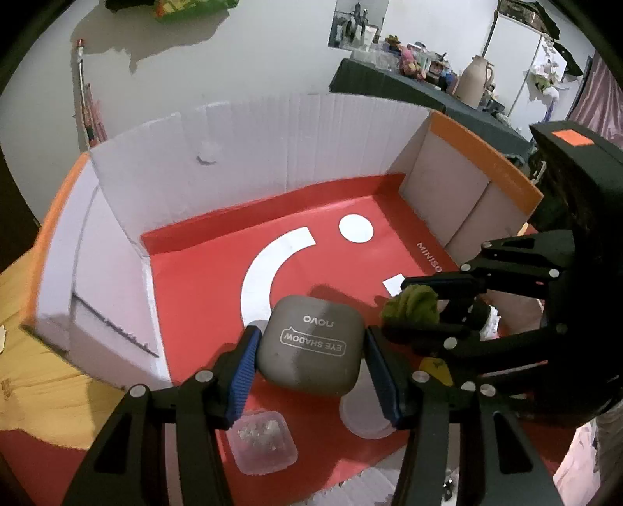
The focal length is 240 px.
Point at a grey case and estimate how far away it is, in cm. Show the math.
Pixel: (310, 348)
Opposite edges: (263, 335), (361, 356)
Span in pixels = √((361 − 263)² + (356 − 335)²) = 100 px
True span ≈ 4.6 cm
Depth = focal length × true span ÷ span in pixels = 240 × 4.6 ÷ 100 = 11.0 cm
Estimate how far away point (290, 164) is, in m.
0.172
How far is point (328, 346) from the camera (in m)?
0.105
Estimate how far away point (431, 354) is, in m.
0.114
